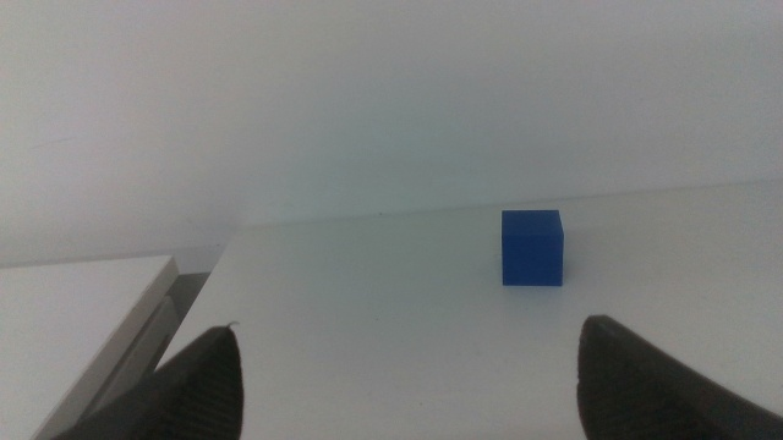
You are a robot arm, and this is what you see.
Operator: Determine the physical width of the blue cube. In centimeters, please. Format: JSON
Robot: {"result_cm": 5.0}
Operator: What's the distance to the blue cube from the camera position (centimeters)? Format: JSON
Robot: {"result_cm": 47.1}
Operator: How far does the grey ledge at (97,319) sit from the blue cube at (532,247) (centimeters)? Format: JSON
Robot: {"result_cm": 40.0}
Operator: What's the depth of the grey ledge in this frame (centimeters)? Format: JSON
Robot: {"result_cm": 51.3}
